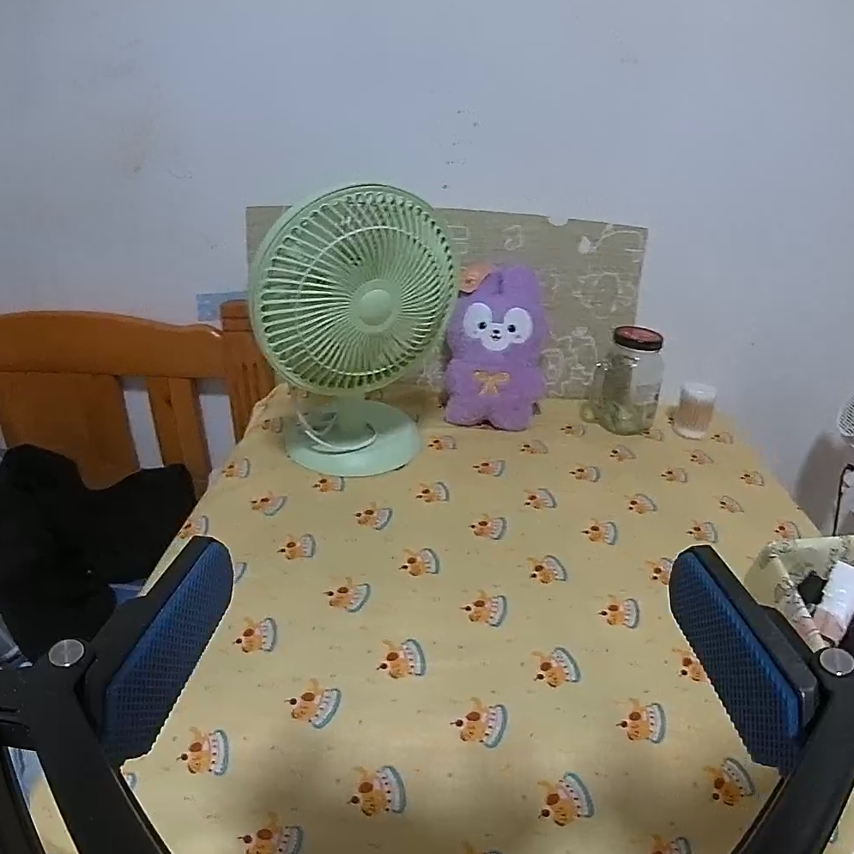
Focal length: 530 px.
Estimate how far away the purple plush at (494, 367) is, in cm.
73.9
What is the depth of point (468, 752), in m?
0.288
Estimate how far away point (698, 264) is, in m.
0.736
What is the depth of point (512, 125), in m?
0.665
